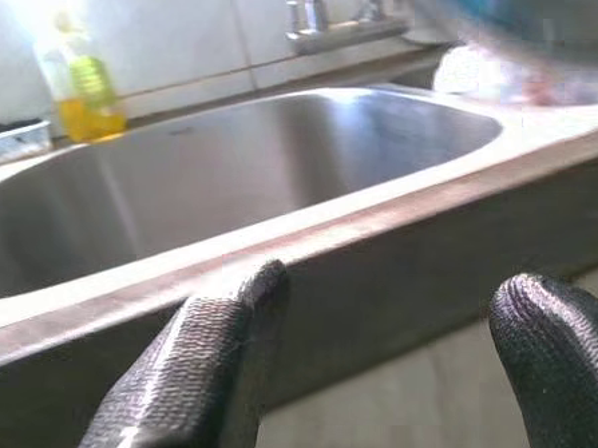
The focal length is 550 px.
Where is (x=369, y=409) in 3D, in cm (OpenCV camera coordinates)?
(4.2, 11.0, 31.7)

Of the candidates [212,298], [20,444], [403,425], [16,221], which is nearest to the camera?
[212,298]

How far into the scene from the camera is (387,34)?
2.320 ft

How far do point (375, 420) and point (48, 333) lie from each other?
0.19 metres

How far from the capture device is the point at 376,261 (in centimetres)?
26.5

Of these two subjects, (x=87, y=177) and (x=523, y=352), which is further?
(x=87, y=177)

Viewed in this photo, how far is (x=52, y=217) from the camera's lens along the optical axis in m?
0.63

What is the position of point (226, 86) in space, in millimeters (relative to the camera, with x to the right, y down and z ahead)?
(-99, -191, 770)

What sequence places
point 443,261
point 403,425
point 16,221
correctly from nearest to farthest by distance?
1. point 443,261
2. point 403,425
3. point 16,221

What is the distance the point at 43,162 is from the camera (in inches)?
24.85

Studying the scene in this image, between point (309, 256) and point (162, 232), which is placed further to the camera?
point (162, 232)

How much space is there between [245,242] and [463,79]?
31.8cm

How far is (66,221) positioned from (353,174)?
34.3 centimetres

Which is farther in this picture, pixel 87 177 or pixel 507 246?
pixel 87 177

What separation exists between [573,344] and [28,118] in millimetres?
750

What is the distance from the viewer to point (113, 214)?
0.69 metres

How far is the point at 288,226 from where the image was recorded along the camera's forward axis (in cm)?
29.6

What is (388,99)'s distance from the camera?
615 millimetres

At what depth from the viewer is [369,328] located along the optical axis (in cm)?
27.7

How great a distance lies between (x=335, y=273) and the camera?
0.26m

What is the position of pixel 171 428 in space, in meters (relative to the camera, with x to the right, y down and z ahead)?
(-0.014, 0.022, 0.059)

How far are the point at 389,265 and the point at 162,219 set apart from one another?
0.51 metres

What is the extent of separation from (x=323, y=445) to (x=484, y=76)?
0.35 metres
